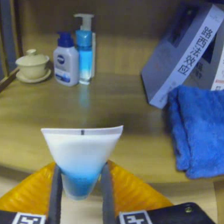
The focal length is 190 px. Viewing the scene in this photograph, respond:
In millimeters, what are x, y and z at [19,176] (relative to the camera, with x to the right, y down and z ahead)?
(-186, 163, 347)

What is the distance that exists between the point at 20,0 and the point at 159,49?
1.265 feet

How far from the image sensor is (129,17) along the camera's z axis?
40.8 centimetres

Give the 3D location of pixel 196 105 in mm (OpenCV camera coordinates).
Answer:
(132, -9, 277)

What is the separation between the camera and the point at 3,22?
14.26 inches

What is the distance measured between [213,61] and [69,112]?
0.300 meters

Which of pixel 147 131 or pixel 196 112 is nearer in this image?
pixel 196 112

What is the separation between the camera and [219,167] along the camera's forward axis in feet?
0.723

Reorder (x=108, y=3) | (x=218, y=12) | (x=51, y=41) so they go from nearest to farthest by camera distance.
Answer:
(x=218, y=12) < (x=108, y=3) < (x=51, y=41)

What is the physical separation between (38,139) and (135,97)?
0.747 feet

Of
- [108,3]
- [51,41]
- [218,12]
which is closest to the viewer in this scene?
[218,12]

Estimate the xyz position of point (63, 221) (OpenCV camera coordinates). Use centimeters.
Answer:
(-7.4, 22.6, 27.7)

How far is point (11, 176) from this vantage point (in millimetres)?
344

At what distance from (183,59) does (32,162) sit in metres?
0.308

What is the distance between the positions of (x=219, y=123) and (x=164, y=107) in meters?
0.140

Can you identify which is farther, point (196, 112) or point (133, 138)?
point (133, 138)

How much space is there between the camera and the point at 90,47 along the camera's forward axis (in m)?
0.402

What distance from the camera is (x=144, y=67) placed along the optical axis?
49.1 cm

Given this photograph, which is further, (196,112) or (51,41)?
(51,41)

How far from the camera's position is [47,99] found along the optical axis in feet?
1.253

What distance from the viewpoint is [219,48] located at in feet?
0.969

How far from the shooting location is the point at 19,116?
32.7cm

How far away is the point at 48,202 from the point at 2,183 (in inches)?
12.97
